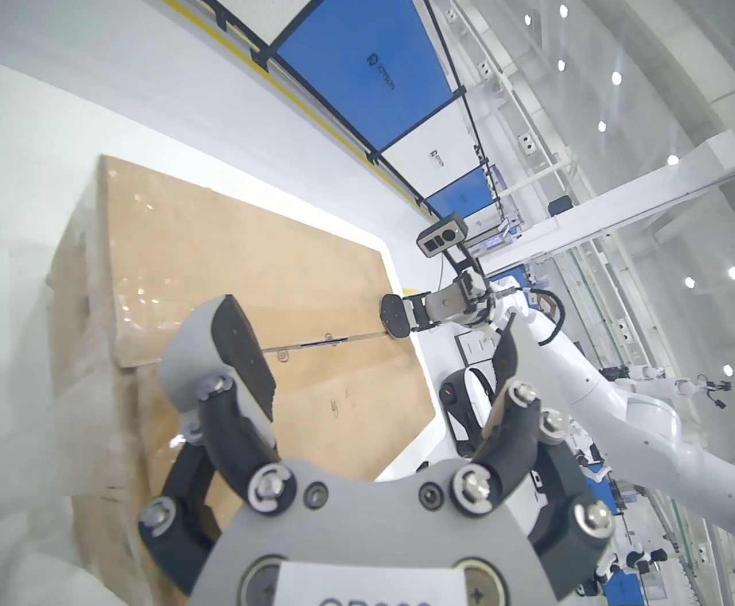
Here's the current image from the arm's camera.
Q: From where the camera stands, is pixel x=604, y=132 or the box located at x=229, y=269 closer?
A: box located at x=229, y=269
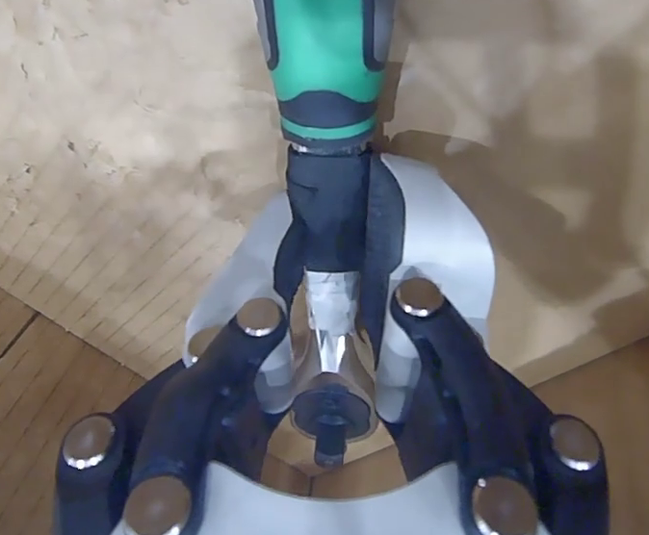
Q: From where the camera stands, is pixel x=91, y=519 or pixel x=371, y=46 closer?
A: pixel x=91, y=519
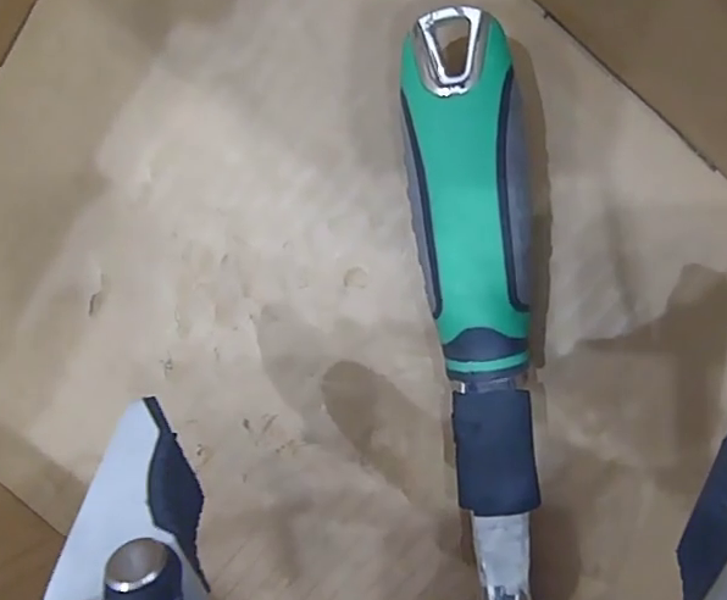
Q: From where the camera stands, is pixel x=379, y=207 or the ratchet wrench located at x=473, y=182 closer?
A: ratchet wrench located at x=473, y=182
